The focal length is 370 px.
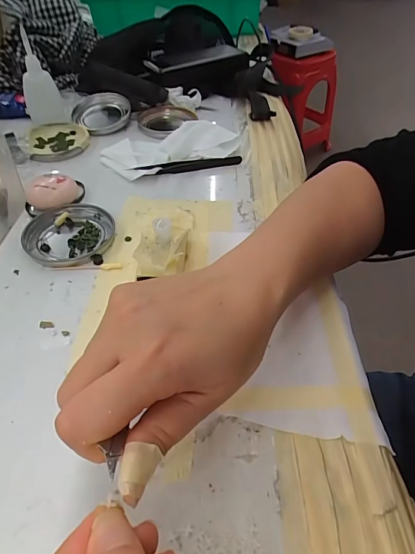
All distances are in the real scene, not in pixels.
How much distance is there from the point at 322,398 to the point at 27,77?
0.48 metres

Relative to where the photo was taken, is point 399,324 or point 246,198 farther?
point 399,324

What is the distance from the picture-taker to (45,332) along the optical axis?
0.888 feet

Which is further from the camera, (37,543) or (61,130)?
(61,130)

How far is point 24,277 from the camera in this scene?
0.31 m

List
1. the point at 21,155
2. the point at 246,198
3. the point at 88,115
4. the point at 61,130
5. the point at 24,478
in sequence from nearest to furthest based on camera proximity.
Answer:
1. the point at 24,478
2. the point at 246,198
3. the point at 21,155
4. the point at 61,130
5. the point at 88,115

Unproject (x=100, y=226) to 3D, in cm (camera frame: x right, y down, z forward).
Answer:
(-10.2, -4.8, 35.6)

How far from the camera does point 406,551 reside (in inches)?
7.08

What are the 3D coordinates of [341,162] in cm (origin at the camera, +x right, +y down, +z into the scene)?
(11.7, -9.9, 32.3)

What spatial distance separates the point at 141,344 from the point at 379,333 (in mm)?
1236

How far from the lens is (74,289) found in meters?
0.30

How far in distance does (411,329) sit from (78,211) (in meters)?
1.18

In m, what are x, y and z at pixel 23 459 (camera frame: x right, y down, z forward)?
(-0.105, 0.104, 0.212)

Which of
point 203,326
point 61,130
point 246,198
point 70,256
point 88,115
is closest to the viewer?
point 203,326

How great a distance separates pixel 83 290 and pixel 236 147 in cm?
26.0

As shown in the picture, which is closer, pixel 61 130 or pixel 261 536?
pixel 261 536

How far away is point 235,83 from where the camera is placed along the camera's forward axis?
54.4 centimetres

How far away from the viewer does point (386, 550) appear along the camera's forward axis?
17.9 centimetres

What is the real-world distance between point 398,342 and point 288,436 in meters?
1.17

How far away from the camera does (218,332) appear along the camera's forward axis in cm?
16.9

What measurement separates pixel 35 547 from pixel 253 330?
15.1cm

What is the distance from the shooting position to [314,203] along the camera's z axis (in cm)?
28.3

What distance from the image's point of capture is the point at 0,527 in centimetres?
18.9
